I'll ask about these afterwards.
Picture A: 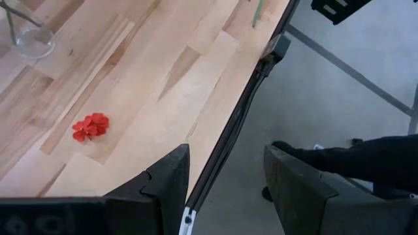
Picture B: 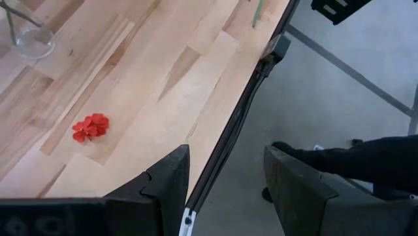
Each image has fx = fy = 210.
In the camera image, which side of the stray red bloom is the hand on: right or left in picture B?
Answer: right
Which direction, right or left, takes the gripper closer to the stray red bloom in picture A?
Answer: left
